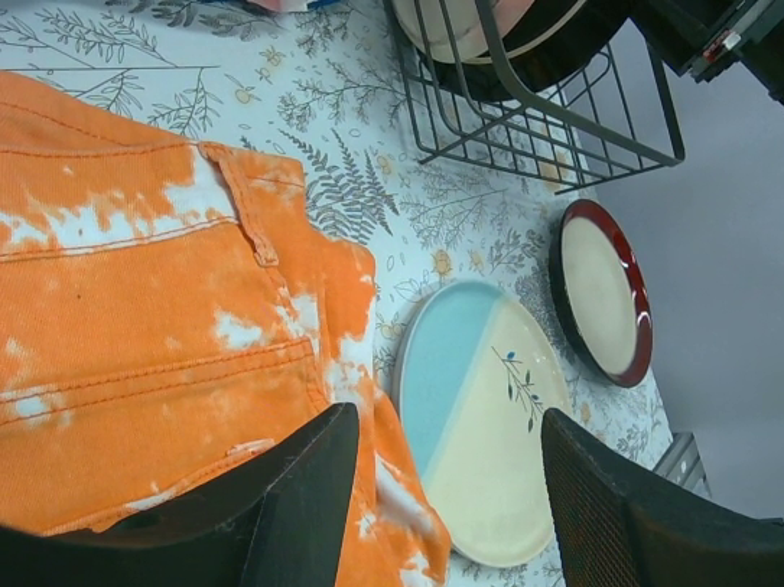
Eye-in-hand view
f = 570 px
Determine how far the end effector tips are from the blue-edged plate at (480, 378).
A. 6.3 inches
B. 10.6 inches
B
